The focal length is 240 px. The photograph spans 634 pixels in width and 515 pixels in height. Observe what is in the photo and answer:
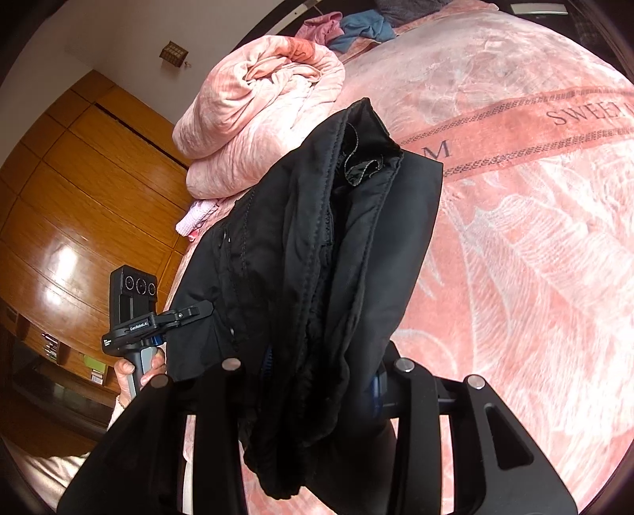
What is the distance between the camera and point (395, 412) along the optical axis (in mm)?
67

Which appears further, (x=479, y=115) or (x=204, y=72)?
(x=204, y=72)

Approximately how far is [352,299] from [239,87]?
63.0cm

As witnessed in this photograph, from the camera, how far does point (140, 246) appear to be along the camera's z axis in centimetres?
166.3

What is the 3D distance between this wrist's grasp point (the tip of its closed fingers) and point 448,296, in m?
0.141

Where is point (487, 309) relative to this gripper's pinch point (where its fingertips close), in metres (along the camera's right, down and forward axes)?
(0.145, 0.006, 0.042)

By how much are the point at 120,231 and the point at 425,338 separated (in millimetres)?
2216

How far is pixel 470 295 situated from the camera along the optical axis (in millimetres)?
189

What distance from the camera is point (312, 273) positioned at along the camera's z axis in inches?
3.44

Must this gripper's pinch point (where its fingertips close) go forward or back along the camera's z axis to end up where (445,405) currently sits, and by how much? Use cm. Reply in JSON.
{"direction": "back", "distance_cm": 6.5}

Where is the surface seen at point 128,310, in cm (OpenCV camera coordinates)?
(-25.2, 6.6, 24.5)

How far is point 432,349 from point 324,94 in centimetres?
75.2

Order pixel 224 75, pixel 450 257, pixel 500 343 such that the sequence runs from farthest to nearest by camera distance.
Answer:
1. pixel 224 75
2. pixel 450 257
3. pixel 500 343

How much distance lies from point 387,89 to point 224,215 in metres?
0.664

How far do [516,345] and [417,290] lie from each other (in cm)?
11.5

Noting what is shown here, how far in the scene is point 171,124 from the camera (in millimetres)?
1921

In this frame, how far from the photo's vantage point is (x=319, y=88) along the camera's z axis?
64.4 cm

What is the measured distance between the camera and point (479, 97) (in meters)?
0.271

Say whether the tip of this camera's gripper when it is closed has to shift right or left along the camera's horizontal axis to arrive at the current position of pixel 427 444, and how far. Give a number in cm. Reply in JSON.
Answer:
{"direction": "right", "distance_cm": 2.6}

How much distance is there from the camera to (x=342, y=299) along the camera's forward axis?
0.286 feet

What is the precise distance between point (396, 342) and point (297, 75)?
811 mm

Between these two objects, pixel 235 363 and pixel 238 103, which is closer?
pixel 235 363

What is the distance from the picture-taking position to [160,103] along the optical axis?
1.708 metres

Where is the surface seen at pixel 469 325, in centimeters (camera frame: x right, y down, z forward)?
(13.1, 5.7, 17.7)

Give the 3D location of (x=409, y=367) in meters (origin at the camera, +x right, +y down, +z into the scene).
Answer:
(0.032, 0.037, 0.075)

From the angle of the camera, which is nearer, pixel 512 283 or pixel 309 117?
pixel 512 283

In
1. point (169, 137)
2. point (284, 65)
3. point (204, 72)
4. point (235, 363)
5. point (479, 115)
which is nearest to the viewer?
point (235, 363)
